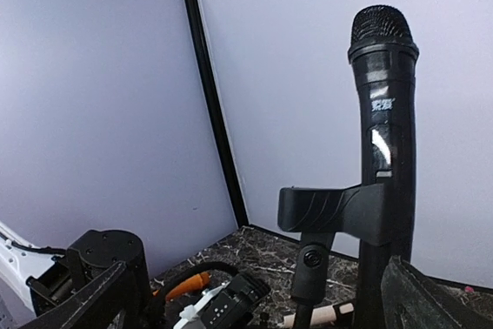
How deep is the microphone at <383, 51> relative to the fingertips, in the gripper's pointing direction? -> 0.107 m.
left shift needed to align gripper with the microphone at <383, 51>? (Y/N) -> N
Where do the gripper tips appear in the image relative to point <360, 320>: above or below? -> Above.
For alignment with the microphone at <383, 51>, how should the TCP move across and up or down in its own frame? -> Right by 0.073 m; up by 0.059 m.
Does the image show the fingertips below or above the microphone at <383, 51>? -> Below.
